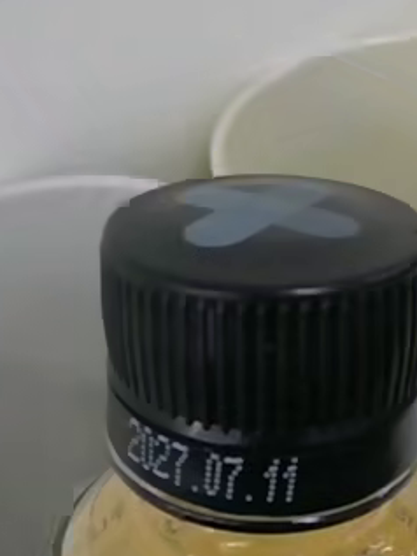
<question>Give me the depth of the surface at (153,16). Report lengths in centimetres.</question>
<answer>34.0 centimetres</answer>
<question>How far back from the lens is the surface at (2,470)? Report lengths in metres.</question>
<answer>0.381 metres</answer>
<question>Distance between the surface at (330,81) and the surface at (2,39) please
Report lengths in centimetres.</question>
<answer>17.5 centimetres</answer>
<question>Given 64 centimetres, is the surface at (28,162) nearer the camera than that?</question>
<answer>yes</answer>
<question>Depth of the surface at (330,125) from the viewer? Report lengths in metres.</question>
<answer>0.408 metres</answer>
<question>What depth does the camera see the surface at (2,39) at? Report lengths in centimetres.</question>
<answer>31.3 centimetres</answer>
